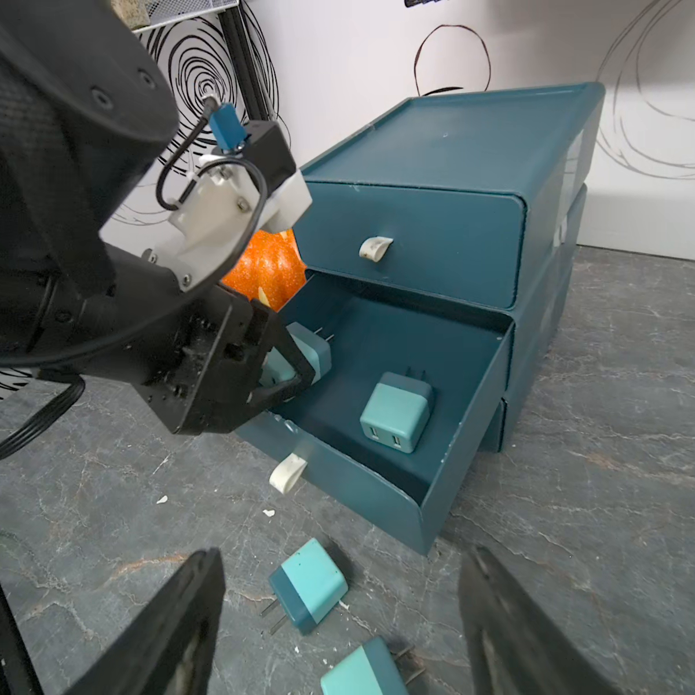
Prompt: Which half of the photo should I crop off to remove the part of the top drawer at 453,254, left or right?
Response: right

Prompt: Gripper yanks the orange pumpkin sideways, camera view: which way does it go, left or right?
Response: right

